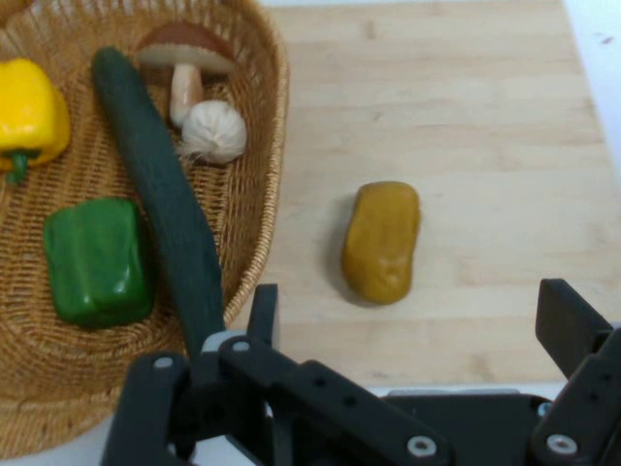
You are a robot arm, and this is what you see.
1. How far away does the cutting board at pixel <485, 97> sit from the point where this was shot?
Approximately 20.5 inches.
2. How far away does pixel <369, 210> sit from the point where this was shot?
Approximately 16.6 inches.
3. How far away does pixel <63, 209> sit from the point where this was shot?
Approximately 15.4 inches.
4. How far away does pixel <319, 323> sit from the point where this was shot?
Approximately 16.9 inches.
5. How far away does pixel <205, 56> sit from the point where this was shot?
Approximately 18.3 inches.
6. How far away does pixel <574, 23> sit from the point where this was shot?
Approximately 22.0 inches.
